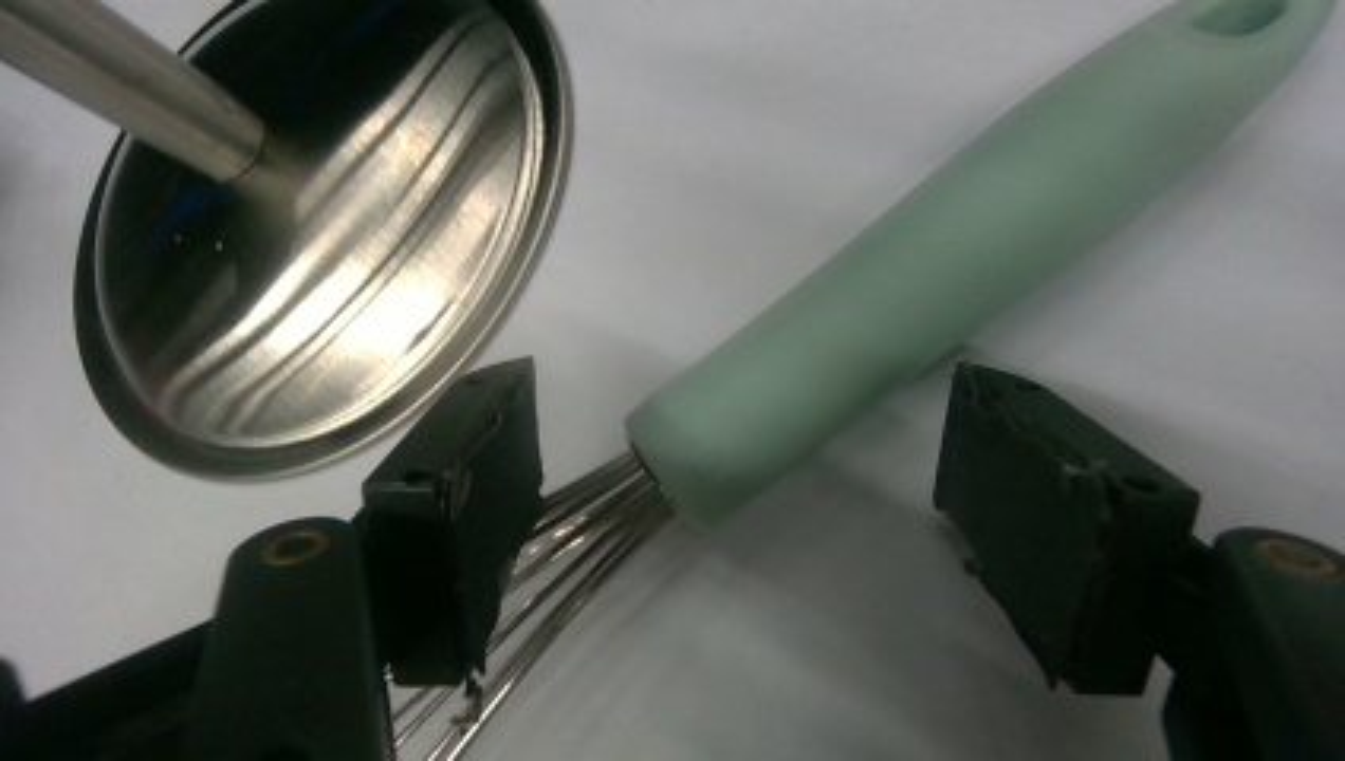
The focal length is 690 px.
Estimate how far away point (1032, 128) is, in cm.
10.8
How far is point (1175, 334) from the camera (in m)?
0.109
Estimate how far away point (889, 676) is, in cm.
10.9
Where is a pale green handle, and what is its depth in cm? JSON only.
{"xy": [1086, 150], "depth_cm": 10.4}
